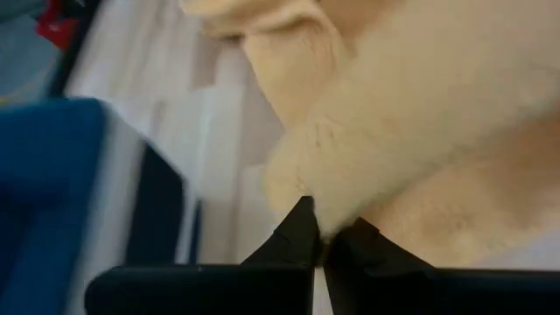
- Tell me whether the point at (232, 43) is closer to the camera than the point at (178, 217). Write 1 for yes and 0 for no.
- 0
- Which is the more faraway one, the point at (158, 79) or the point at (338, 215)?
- The point at (158, 79)
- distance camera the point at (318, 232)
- 8.2 cm
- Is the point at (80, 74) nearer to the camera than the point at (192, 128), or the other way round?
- The point at (192, 128)
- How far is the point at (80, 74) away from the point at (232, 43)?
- 27.4 cm
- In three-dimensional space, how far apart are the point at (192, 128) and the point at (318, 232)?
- 26.2 cm
